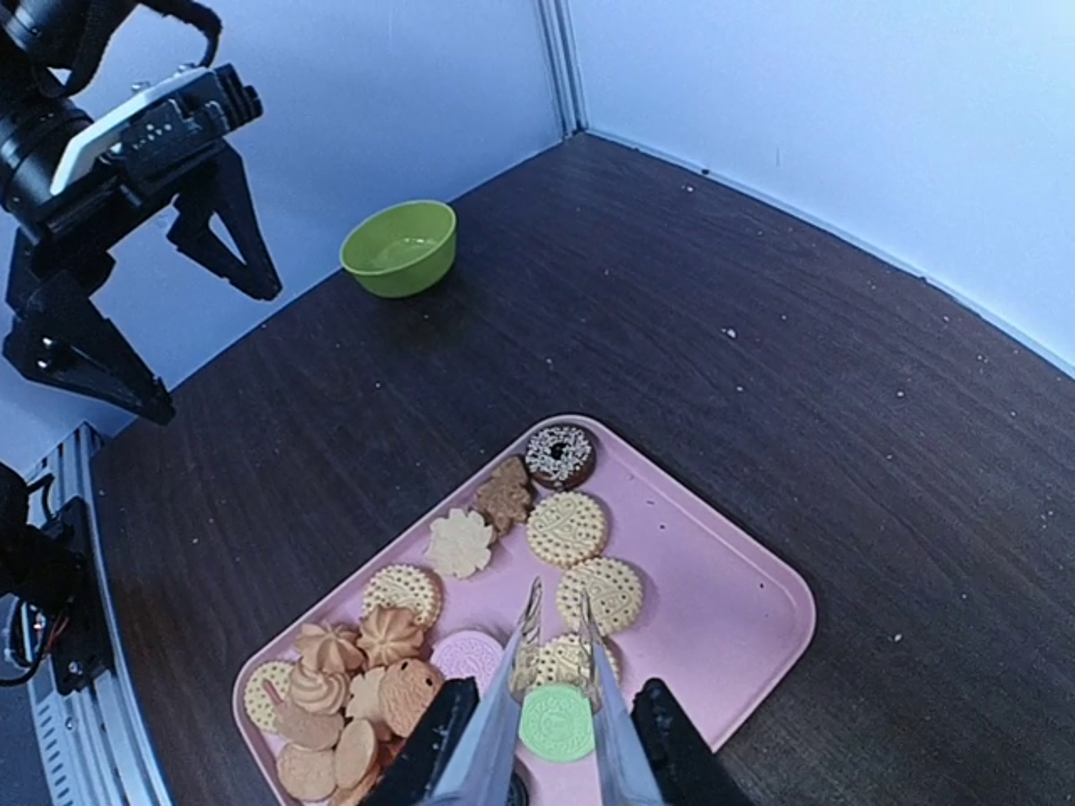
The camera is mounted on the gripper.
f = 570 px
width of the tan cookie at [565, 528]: 4.7 cm
